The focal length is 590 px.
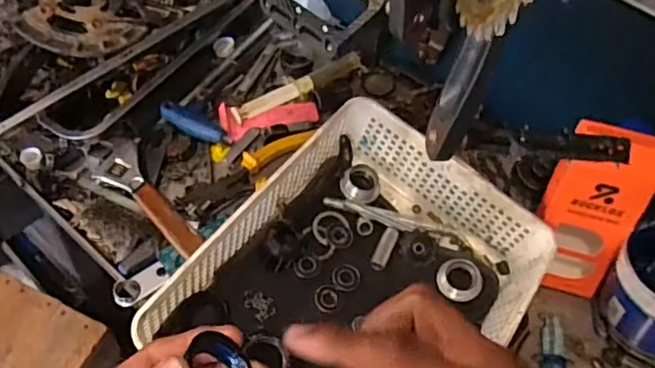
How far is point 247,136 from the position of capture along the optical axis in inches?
27.49

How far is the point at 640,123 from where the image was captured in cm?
57.8

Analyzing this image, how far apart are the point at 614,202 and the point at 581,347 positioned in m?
0.157

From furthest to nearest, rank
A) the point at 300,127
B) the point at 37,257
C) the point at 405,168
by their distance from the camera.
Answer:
the point at 37,257 → the point at 300,127 → the point at 405,168

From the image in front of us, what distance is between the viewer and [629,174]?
0.527 metres

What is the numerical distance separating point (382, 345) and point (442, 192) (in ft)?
1.255

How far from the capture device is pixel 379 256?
604 mm

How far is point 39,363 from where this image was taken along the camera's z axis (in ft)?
3.254

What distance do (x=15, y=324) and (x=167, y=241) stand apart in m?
0.608

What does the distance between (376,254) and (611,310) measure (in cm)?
22.7

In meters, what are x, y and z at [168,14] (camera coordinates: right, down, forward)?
(-0.193, -0.206, 0.708)

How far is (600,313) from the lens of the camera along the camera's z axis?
1.995ft

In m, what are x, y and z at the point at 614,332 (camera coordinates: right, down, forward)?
(0.277, 0.144, 0.588)

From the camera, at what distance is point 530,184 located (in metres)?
0.673

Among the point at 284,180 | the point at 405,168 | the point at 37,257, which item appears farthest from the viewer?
the point at 37,257

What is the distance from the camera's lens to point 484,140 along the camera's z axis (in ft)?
1.234

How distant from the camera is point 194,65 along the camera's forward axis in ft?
2.503

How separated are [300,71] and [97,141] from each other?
0.269 meters

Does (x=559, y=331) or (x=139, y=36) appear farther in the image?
(x=139, y=36)

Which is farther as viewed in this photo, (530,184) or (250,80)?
(250,80)

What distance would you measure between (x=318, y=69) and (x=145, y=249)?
0.325m

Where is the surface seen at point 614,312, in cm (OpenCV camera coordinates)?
(26.9, 12.0, 57.0)

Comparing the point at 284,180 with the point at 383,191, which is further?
the point at 383,191
